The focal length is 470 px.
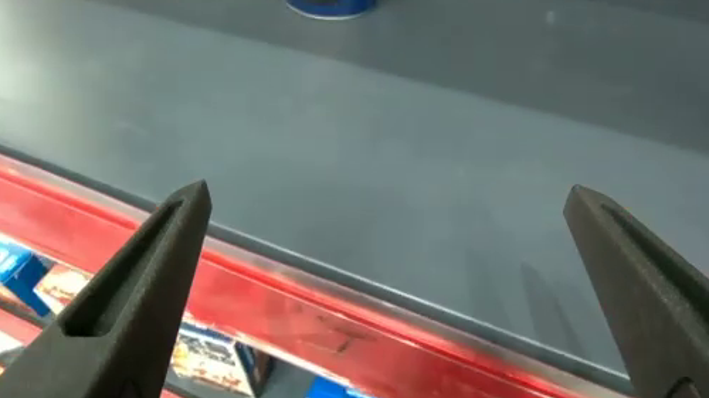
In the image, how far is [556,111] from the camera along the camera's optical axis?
260 mm

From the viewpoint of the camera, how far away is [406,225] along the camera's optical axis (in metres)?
0.204

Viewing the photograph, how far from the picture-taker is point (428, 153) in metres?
0.235

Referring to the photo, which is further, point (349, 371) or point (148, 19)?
point (148, 19)

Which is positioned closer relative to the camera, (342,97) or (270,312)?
(270,312)

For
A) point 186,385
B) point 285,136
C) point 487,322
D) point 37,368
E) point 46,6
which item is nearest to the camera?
point 37,368

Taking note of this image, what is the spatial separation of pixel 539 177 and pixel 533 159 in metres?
0.013

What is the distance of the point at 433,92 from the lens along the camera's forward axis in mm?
269

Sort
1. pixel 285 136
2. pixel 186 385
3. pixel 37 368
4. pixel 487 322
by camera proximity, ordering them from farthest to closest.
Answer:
pixel 186 385, pixel 285 136, pixel 487 322, pixel 37 368

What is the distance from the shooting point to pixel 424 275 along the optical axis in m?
0.187

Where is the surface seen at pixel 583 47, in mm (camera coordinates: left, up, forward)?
(-151, 100, 306)

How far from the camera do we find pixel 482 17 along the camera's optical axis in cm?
32.7

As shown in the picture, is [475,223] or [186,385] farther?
[186,385]

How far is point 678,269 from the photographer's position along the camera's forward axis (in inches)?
3.52

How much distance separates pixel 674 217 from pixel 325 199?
16.1 cm

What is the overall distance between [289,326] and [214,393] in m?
0.358

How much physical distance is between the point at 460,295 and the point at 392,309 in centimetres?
2.9

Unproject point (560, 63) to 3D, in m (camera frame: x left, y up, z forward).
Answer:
(-0.130, 0.086, 0.292)

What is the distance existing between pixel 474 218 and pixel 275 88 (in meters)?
0.136

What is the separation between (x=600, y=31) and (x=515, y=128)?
5.21 inches

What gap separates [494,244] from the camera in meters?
0.198

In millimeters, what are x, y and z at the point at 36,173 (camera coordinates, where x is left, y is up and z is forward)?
(149, 12, 218)

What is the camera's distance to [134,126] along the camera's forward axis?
243 millimetres
